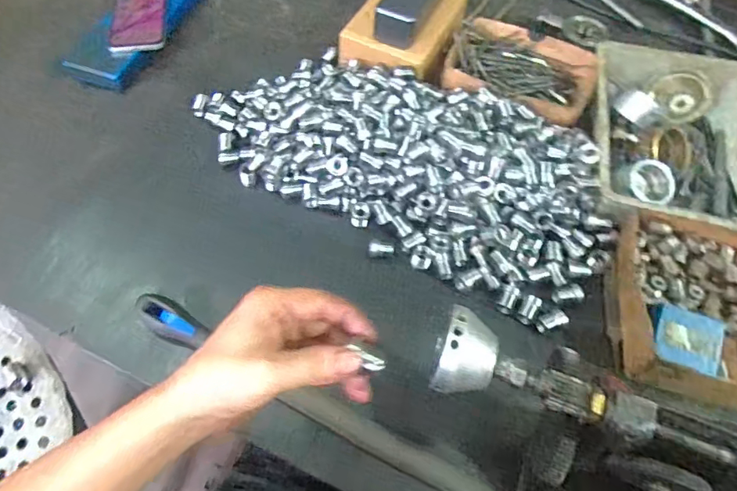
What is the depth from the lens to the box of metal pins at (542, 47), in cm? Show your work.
Edges: (450, 47), (594, 94)
Real span across the line of sight ~ 19.3 cm
Span in pixels = sqrt((594 - 450)**2 + (94 - 47)**2) = 151 px
Focal length ~ 500 px
Distance from the camera = focal length * real span / span in pixels = 500 * 19.3 / 151 = 63.9 cm
